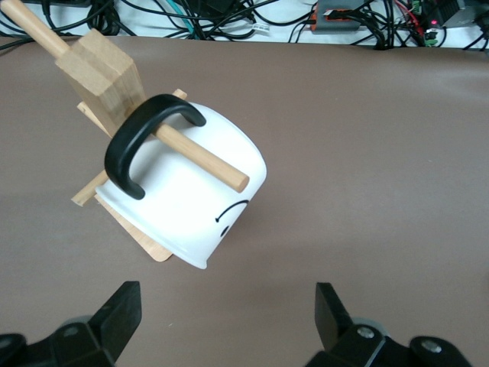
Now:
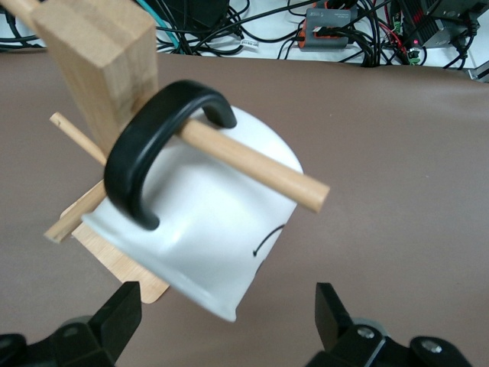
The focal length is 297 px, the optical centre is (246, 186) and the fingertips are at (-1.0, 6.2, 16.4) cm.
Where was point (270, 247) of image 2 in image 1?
[235, 217]
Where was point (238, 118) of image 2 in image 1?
[207, 118]
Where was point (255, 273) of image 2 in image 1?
[220, 235]
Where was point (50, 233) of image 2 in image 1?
[75, 199]
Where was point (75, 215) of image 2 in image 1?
[93, 185]
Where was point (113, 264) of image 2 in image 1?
[131, 228]
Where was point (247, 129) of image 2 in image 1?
[214, 126]
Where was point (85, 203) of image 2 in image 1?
[100, 178]
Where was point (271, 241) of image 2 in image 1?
[235, 213]
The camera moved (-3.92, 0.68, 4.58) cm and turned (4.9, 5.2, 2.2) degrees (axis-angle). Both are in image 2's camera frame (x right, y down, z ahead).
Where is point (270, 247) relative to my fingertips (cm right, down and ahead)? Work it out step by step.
Match in image 1: (235, 217)
Lens distortion: small
With the camera's turn undone = (235, 217) rotated by (-4.9, -5.2, -2.2) degrees = (209, 244)
Shift in x = 209 - 270 = -61 px
Pixels from centre = 209 - 246 = -37 px
Depth = (focal length * move right - pixels from centre * move ahead) / shift = (297 * (-3.92) - (-37) * 4.58) / (-61) = (-1164.24 - (-169.46)) / (-61) = -994.78 / (-61) = 16.3 cm
Right of the camera = (x - centre x) * depth / focal length = (270 - 246) * 16.3 / 297 = 1.3 cm
Down from the camera = (y - centre y) * depth / focal length = (247 - 186) * 16.3 / 297 = 3.3 cm
Offset = (right, down, depth) - fingertips = (1.3, 3.3, 16.3) - (-1.0, 6.2, 16.4) = (2.3, -2.9, -0.1) cm
Between the fingers? no
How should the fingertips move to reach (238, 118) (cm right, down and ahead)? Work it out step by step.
Match in image 1: (207, 118)
Lens distortion: small
With the camera's turn undone = (207, 118) rotated by (-4.9, -5.2, -2.2) degrees = (178, 145)
Shift in x = 178 - 238 = -60 px
Pixels from centre = 178 - 246 = -68 px
Depth = (focal length * move right - pixels from centre * move ahead) / shift = (297 * (-3.92) - (-68) * 4.58) / (-60) = (-1164.24 - (-311.44)) / (-60) = -852.8 / (-60) = 14.2 cm
Right of the camera = (x - centre x) * depth / focal length = (238 - 246) * 14.2 / 297 = -0.4 cm
Down from the camera = (y - centre y) * depth / focal length = (118 - 186) * 14.2 / 297 = -3.3 cm
Offset = (right, down, depth) - fingertips = (-0.4, -3.3, 14.2) - (-1.0, 6.2, 16.4) = (0.6, -9.5, -2.2) cm
Between the fingers? no
